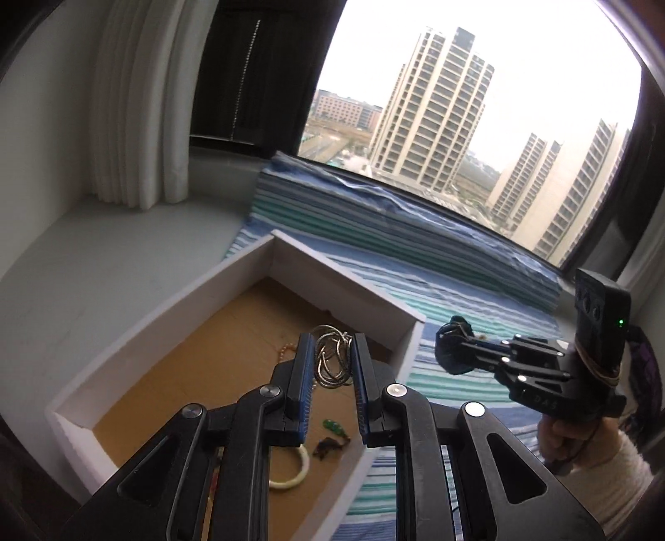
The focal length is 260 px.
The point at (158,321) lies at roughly 10.8 inches from the camera.
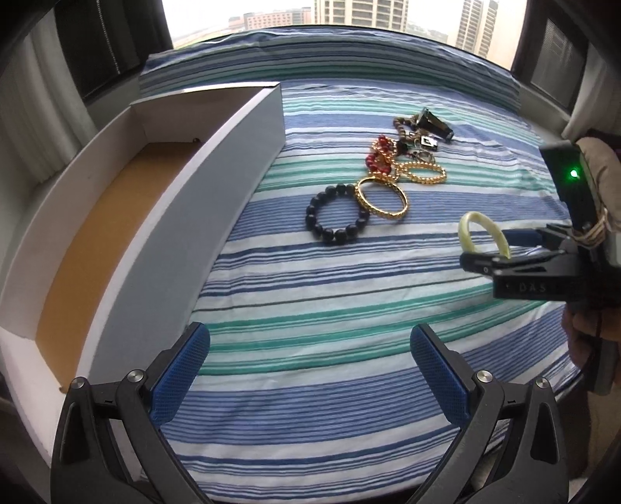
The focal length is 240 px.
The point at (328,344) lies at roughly 7.7 inches from the camera.
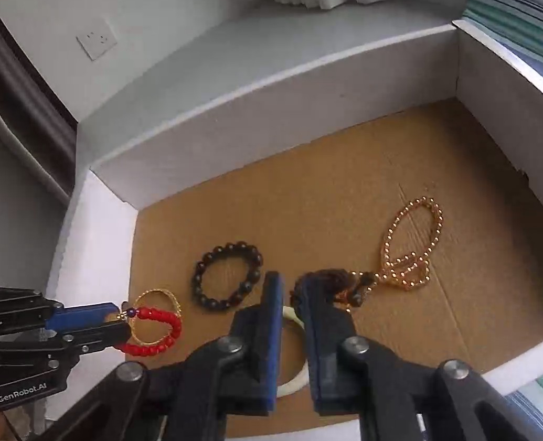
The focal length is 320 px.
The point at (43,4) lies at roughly 20.0 inches from the camera.
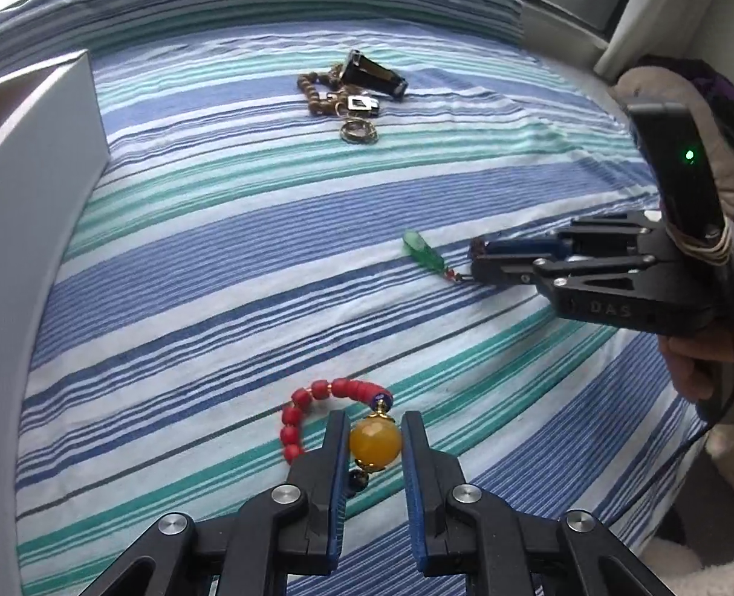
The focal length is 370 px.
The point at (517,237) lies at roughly 10.9 inches from the camera.
